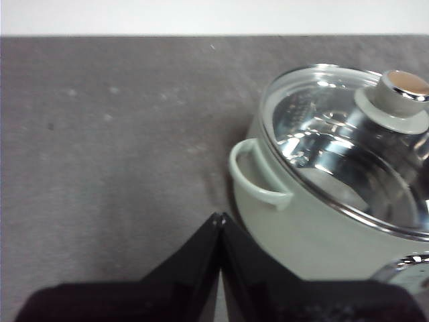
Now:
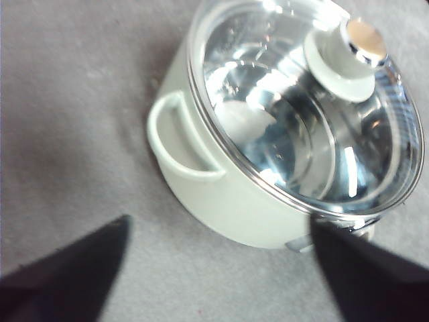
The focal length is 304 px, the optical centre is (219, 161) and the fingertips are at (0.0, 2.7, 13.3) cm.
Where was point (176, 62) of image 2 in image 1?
[251, 127]
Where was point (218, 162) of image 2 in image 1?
[286, 186]
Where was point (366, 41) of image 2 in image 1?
[408, 84]
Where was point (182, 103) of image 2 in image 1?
[256, 146]
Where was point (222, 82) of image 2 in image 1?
[294, 149]
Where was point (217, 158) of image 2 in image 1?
[285, 183]
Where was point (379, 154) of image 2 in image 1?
out of view
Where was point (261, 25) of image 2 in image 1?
[318, 100]
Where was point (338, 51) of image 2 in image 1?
[386, 95]
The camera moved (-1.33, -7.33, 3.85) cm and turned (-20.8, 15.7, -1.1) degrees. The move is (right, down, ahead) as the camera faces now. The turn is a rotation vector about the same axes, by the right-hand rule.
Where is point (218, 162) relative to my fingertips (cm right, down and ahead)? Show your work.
In image 1: (286, 186)
Lens distortion: small
Without the rotation = (286, 186) rotated by (20.8, -15.7, 1.1) degrees = (202, 74)
Parallax in y = 74 - 162 = -88 px
Pixels from centre = 74 - 161 = -87 px
Depth = (focal length × move down - pixels from centre × move ahead) / parallax = (304 × (-7.33) - (-87) × 3.85) / (-88) = (-2228.32 - (-334.95)) / (-88) = -1893.37 / (-88) = 21.5 cm
Right of the camera = (x - centre x) × depth / focal length = (218 - 219) × 21.5 / 304 = -0.1 cm
Down from the camera = (y - centre y) × depth / focal length = (162 - 161) × 21.5 / 304 = 0.1 cm
From the fingertips = (right, down, depth) - fingertips = (-0.1, 0.1, 21.5) - (0.0, 2.7, 13.3) = (-0.1, -2.6, 8.2) cm
Is that point where the fingertips would close? no
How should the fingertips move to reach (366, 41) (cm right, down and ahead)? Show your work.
In image 1: (408, 84)
Lens distortion: small
Without the rotation = (408, 84) rotated by (20.8, -15.7, 1.1) degrees = (329, -28)
Parallax in y = -28 - 41 = -69 px
Pixels from centre = -28 - 161 = -189 px
Depth = (focal length × move down - pixels from centre × move ahead) / parallax = (304 × (-7.33) - (-189) × 3.85) / (-69) = (-2228.32 - (-727.65)) / (-69) = -1500.67 / (-69) = 21.7 cm
Right of the camera = (x - centre x) × depth / focal length = (366 - 219) × 21.7 / 304 = 10.5 cm
Down from the camera = (y - centre y) × depth / focal length = (41 - 161) × 21.7 / 304 = -8.6 cm
From the fingertips = (right, down, depth) - fingertips = (10.5, -8.6, 21.7) - (0.0, 2.7, 13.3) = (10.5, -11.3, 8.4) cm
Is that point where the fingertips would close? no
